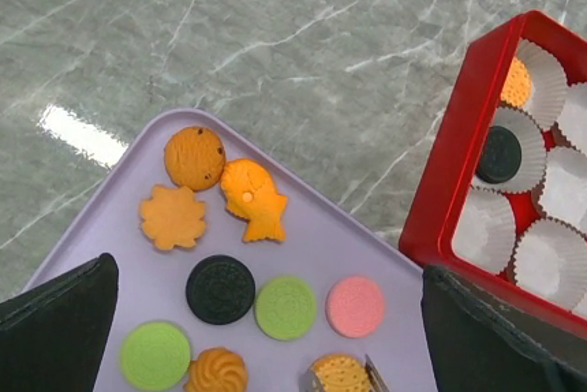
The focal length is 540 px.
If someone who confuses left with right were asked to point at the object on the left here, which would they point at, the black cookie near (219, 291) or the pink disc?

the pink disc

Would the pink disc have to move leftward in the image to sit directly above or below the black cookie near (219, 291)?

yes

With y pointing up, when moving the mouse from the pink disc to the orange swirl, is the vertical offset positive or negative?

negative

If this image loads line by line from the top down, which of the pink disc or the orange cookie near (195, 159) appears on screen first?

the orange cookie

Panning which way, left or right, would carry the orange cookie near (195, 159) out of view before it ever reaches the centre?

right

